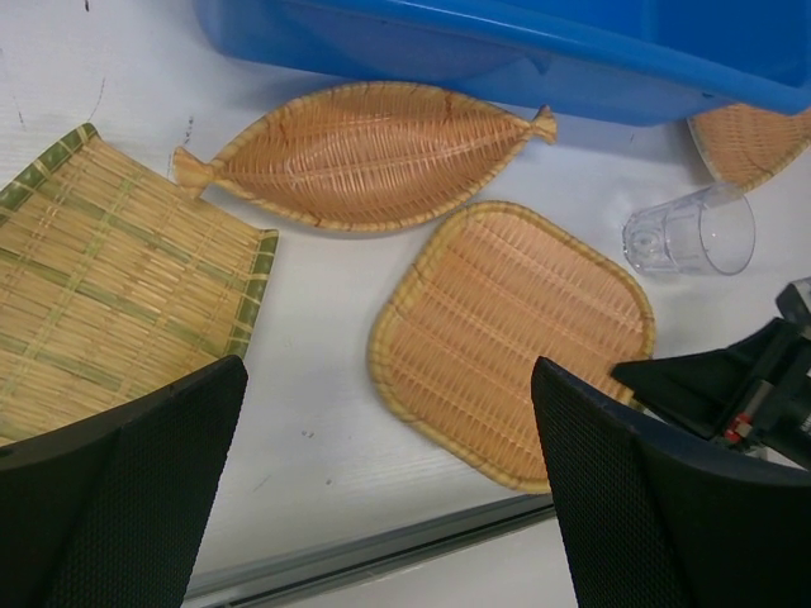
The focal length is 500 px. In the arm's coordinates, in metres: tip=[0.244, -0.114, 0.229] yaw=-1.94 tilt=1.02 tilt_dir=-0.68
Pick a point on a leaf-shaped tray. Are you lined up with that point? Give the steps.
Leaf-shaped tray: pixel (364, 157)
Going straight down, the gripper lands at: (254, 349)
Gap right in the image ≈ 0.074 m
Gap up in the image ≈ 0.145 m
Image right, in the arm's axes = (cos(yaw), sin(yaw)) = (cos(-1.94), sin(-1.94)) = (-0.361, -0.933)
Image up, in the arm's axes = (-sin(yaw), cos(yaw)) = (0.933, -0.361)
Move = gap right × image right + gap up × image up = 0.074 × (-0.361, -0.933) + 0.145 × (0.933, -0.361) = (0.109, -0.121) m
Goal = tip + move = (0.244, -0.114) + (0.109, -0.121) = (0.353, -0.235) m
Distance to move = √(0.109² + (-0.121)²) = 0.163 m
Lined up (within 0.02 m)? 0.163 ≥ 0.02, so no
